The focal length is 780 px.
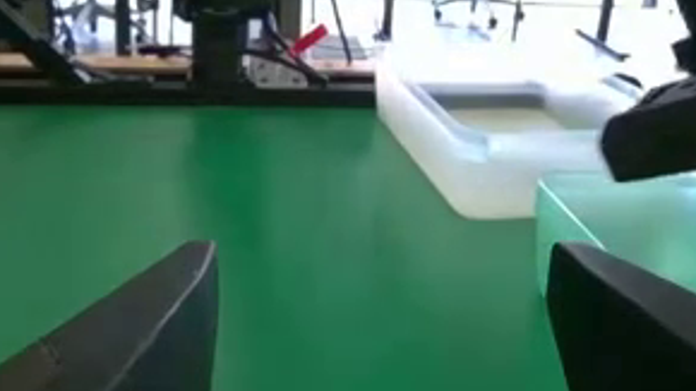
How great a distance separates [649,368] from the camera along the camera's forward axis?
8.4 centimetres

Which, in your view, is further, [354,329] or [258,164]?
[258,164]

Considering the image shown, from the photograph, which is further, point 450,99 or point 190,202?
point 450,99

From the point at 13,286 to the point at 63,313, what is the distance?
0.146ft

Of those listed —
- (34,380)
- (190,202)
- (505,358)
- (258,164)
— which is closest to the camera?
(34,380)

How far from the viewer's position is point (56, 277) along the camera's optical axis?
0.446 meters

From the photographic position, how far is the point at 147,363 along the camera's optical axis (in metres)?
0.074

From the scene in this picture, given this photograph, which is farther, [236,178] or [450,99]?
[450,99]

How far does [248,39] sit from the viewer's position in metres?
0.776

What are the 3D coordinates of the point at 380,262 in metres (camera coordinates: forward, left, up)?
(0.487, -0.020, -0.041)

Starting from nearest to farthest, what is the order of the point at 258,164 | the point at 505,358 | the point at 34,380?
the point at 34,380
the point at 505,358
the point at 258,164

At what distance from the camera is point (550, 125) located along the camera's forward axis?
77.2 cm

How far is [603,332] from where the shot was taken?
0.307 feet

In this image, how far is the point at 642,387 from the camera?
0.086 m

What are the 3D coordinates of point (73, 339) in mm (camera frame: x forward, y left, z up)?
(75, 26, -14)

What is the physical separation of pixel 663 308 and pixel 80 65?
28.67 inches

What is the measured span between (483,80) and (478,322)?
0.422m

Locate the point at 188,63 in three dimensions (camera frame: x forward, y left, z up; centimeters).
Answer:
(81.2, 16.7, 13.9)

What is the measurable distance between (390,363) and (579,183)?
0.161m

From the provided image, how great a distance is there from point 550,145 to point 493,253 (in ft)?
0.298

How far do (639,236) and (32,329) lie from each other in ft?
1.147

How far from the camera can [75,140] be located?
65.9 centimetres

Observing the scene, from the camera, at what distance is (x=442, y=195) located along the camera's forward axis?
0.586 meters
